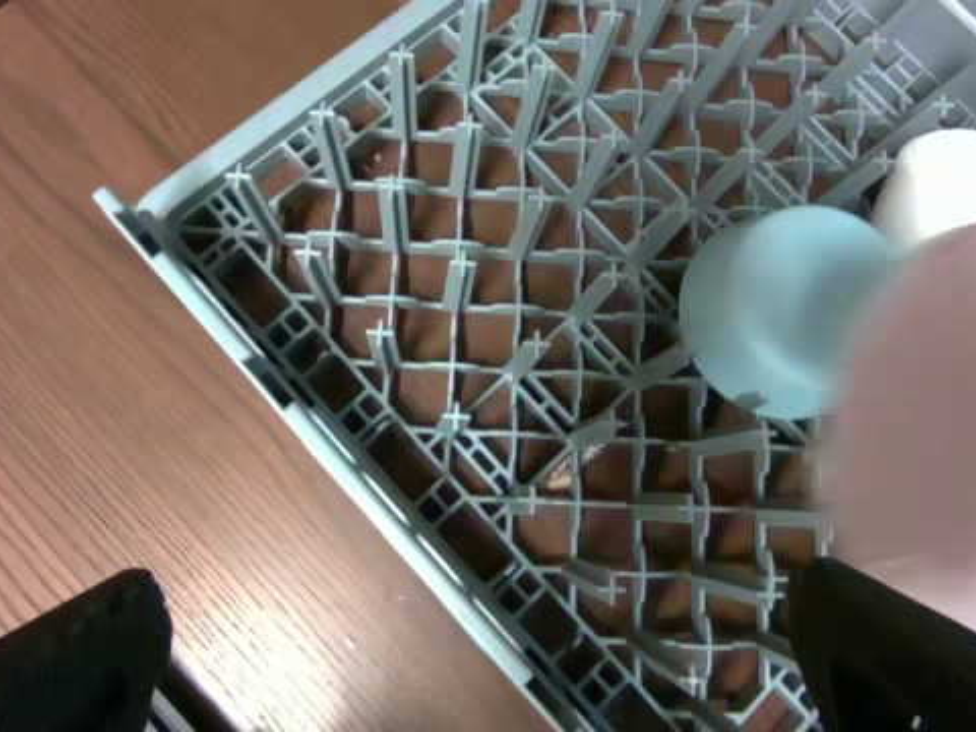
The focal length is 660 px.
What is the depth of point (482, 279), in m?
0.41
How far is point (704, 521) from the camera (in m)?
0.38
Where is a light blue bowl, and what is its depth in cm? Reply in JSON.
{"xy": [785, 273], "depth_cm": 32.9}
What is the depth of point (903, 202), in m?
0.35
